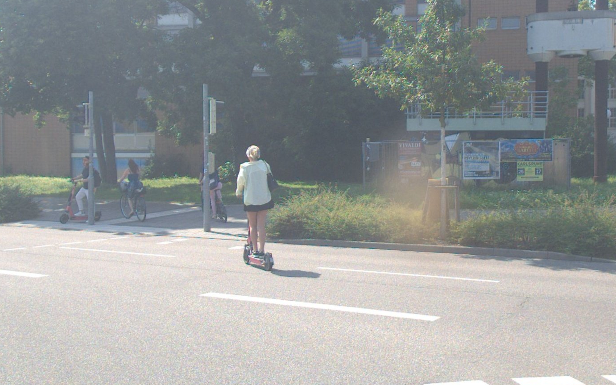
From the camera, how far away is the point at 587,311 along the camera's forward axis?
8.15 m

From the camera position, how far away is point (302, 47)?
86.9 feet

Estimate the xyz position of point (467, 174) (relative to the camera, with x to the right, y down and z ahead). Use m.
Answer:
(5.27, -0.56, 23.67)

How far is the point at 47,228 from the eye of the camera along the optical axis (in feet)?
65.2

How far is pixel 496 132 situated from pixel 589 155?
1185 centimetres

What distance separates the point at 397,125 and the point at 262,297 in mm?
25261

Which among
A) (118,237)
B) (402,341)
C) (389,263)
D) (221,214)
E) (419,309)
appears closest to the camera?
(402,341)

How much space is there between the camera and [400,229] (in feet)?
48.4

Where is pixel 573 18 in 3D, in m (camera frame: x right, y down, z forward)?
(10.90, -6.80, 29.02)

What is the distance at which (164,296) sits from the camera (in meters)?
9.11

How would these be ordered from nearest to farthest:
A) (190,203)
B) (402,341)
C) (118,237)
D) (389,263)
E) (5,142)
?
(402,341) < (389,263) < (118,237) < (190,203) < (5,142)

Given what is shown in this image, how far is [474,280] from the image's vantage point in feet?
33.8

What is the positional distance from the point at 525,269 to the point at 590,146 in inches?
931

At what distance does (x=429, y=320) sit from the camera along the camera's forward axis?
755cm

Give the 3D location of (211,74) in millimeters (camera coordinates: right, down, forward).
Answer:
(-3371, -3957, 25343)

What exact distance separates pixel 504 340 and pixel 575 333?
0.88 meters

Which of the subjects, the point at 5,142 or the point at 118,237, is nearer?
the point at 118,237

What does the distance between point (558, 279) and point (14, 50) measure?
66.7 ft

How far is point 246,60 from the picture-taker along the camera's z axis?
85.8 feet

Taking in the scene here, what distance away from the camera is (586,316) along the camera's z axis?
7.82 meters

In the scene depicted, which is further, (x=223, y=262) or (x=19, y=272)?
(x=223, y=262)

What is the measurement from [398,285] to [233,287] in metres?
2.26

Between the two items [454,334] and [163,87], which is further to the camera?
[163,87]
